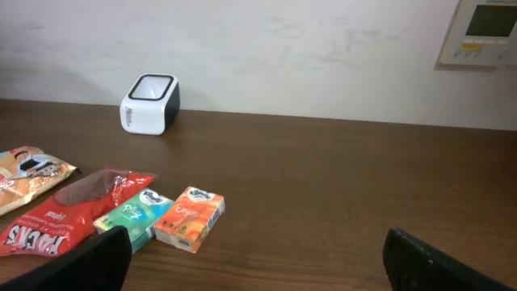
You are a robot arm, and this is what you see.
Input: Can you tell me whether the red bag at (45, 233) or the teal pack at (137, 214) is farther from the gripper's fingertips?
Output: red bag
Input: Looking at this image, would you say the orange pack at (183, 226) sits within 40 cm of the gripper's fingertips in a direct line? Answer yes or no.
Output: yes
